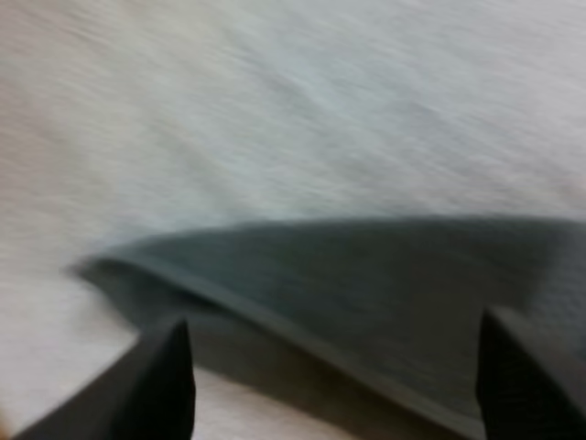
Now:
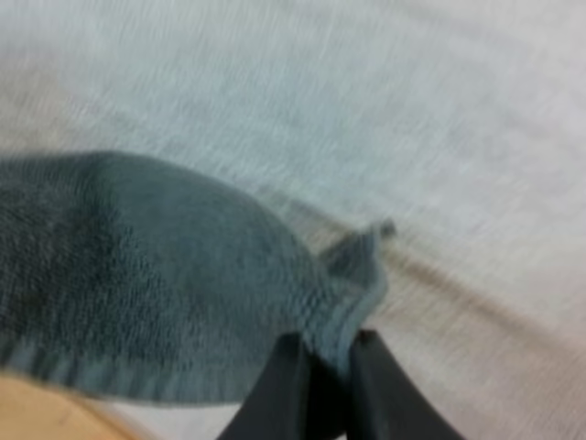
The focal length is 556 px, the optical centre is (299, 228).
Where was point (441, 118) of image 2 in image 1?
out of view
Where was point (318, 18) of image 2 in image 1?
out of view
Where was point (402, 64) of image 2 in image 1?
out of view
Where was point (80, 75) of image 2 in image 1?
[196, 14]
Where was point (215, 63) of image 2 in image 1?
[430, 70]
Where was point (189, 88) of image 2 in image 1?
[375, 98]
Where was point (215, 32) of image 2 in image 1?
[441, 18]
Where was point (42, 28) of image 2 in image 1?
out of view
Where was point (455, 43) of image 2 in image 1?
out of view
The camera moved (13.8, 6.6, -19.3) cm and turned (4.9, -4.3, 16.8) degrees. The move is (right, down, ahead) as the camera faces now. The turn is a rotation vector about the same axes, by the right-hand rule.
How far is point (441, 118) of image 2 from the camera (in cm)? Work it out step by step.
Match in image 1: out of view, so can't triangulate
Estimated depth ≈ 43.4 cm
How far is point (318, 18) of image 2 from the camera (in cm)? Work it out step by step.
Match in image 1: out of view, so can't triangulate
Estimated depth ≈ 47.5 cm
